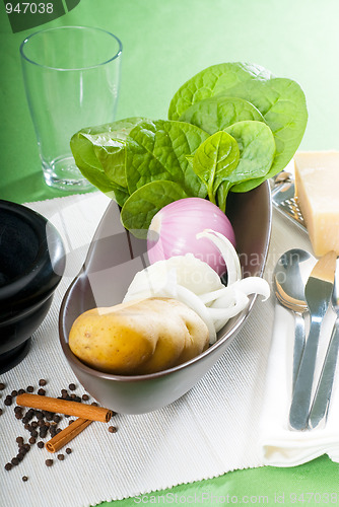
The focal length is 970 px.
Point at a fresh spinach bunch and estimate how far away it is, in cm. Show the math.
Location: (197, 142)
Endpoints: (89, 180), (304, 101)
Span in pixels = sqrt((304 - 89)**2 + (180 - 101)**2) = 229 px
Physical span ~ 17.7 cm
Distance = focal length * physical span / span in pixels = 970 * 17.7 / 229 = 75.0 cm
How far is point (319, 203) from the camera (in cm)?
78.9
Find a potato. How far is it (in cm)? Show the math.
Location: (138, 336)
Endpoints: (69, 342), (207, 331)
Span in pixels = sqrt((207 - 69)**2 + (342 - 331)**2) = 138 px
Physical span ~ 8.4 cm
Distance = focal length * physical span / span in pixels = 970 * 8.4 / 138 = 59.0 cm
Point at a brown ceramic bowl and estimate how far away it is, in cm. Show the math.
Location: (116, 281)
Endpoints: (83, 386), (266, 182)
Span in pixels = sqrt((266 - 83)**2 + (386 - 182)**2) = 274 px
Physical span ~ 19.3 cm
Distance = focal length * physical span / span in pixels = 970 * 19.3 / 274 = 68.3 cm
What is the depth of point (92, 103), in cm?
86.4
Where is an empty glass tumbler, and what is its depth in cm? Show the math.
Location: (69, 91)
Endpoints: (57, 187), (77, 26)
Span in pixels = sqrt((77 - 57)**2 + (187 - 26)**2) = 162 px
Physical span ~ 14.5 cm
Distance = focal length * physical span / span in pixels = 970 * 14.5 / 162 = 86.8 cm
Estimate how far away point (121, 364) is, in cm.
58.6
